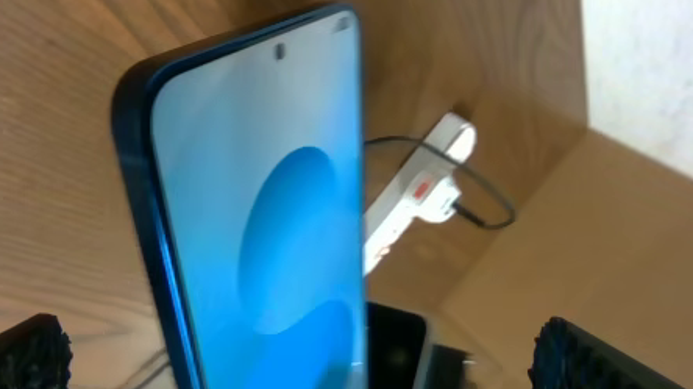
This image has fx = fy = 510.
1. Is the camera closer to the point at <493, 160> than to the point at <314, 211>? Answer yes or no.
No.
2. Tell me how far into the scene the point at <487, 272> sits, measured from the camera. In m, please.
0.913
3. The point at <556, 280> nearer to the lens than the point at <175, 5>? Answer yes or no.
No.
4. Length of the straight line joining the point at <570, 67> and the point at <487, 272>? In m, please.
0.374
